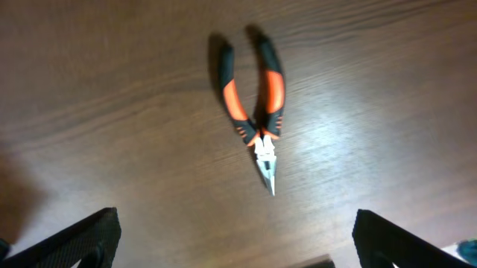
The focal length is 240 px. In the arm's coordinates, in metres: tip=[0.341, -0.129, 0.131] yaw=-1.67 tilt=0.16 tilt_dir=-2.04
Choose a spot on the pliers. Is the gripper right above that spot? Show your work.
Pliers: at (258, 137)
Going straight down, the gripper lands at: (214, 101)
Gap right in the image ≈ 0.038 m
Gap up in the image ≈ -0.033 m
Image right, in the arm's axes = (cos(yaw), sin(yaw)) = (cos(-1.67), sin(-1.67)) = (-0.099, -0.995)
Image up, in the arm's axes = (-sin(yaw), cos(yaw)) = (0.995, -0.099)
Move = gap right × image right + gap up × image up = 0.038 × (-0.099, -0.995) + (-0.033) × (0.995, -0.099) = (-0.037, -0.035) m
New position = tip + move = (0.341, -0.129) + (-0.037, -0.035) = (0.304, -0.164) m
Distance to move = √((-0.037)² + (-0.035)²) = 0.051 m
Lined up (within 0.02 m)? 0.051 ≥ 0.02, so no
